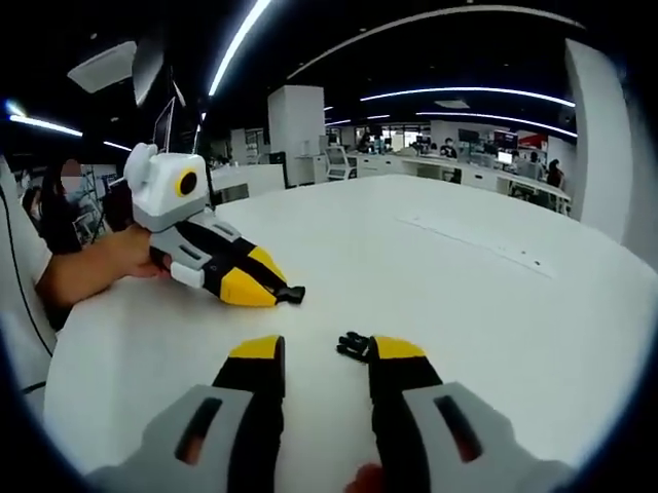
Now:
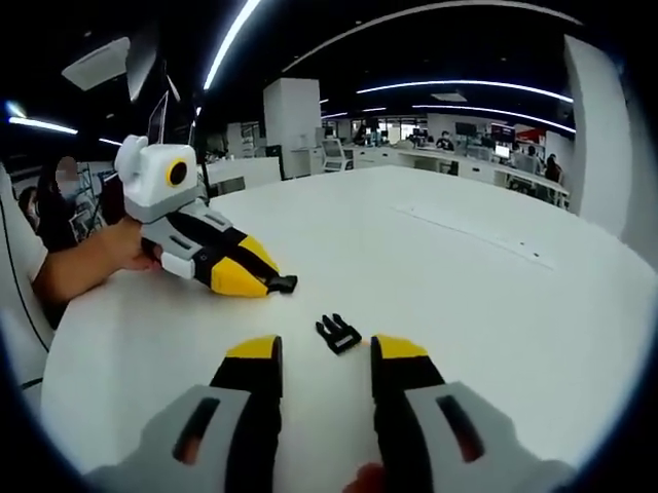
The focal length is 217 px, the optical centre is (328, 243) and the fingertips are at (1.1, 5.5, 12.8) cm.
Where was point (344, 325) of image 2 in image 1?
[362, 339]
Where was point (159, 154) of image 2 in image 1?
[169, 163]
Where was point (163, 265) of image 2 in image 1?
[173, 274]
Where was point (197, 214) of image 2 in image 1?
[206, 223]
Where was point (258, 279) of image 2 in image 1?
[267, 290]
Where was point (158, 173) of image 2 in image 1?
[168, 182]
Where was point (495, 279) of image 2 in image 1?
[497, 289]
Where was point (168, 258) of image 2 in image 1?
[177, 267]
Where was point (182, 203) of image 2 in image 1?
[191, 213]
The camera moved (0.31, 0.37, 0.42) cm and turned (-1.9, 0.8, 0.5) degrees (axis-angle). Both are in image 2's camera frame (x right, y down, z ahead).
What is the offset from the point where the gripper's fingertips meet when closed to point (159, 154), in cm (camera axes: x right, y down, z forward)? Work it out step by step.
Match in image 1: (169, 163)
Lens distortion: too large to triangulate
Estimated depth ≈ 13.4 cm
Right of the camera ≈ -14.7 cm
Down from the camera ≈ -7.8 cm
Offset = (right, down, depth) - fingertips = (-14.7, -7.8, 13.4) - (1.1, 5.5, 12.8) = (-15.8, -13.3, 0.6) cm
If I closed now, would that point be between the fingertips? no
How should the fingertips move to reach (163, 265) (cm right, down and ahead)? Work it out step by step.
Match in image 1: (173, 274)
Lens distortion: too large to triangulate
Estimated depth ≈ 15.2 cm
Right of the camera ≈ -14.7 cm
Down from the camera ≈ 1.9 cm
Offset = (right, down, depth) - fingertips = (-14.7, 1.9, 15.2) - (1.1, 5.5, 12.8) = (-15.8, -3.6, 2.4) cm
If I closed now, would that point be between the fingertips? no
